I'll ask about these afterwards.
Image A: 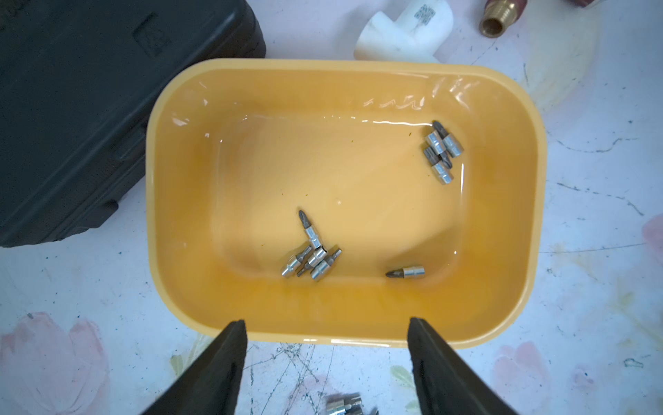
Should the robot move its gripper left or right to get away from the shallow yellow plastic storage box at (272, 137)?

right

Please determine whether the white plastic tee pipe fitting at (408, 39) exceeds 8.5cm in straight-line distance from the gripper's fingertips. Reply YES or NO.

YES

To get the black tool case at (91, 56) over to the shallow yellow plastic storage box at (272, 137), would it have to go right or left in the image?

right

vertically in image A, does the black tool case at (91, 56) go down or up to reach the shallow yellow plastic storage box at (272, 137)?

down

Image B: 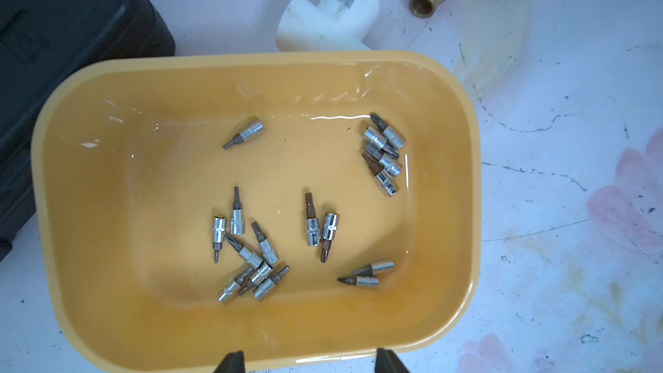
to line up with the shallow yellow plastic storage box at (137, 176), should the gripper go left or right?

left

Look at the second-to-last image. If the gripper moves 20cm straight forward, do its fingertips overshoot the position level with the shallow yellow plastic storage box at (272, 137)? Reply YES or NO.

YES

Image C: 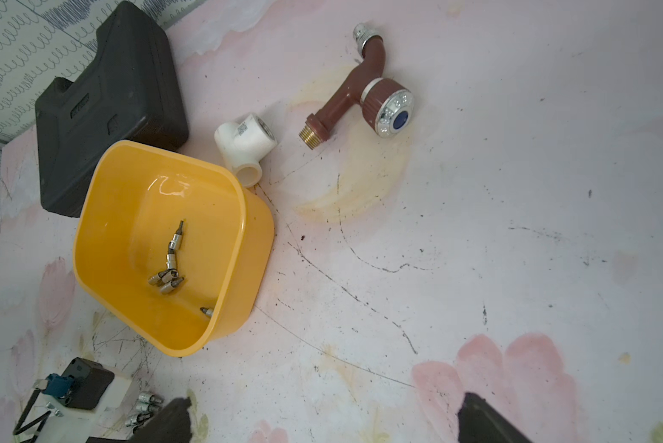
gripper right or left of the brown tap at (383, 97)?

left

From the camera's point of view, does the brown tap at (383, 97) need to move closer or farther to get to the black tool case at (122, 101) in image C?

farther

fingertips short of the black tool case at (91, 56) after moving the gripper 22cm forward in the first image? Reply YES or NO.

NO

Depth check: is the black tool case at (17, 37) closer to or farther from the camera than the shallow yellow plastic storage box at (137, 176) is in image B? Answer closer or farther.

closer

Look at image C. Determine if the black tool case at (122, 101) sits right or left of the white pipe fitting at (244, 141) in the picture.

left

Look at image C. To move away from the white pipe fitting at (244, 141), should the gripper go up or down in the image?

down

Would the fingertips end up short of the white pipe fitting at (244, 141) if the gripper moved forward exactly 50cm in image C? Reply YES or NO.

NO

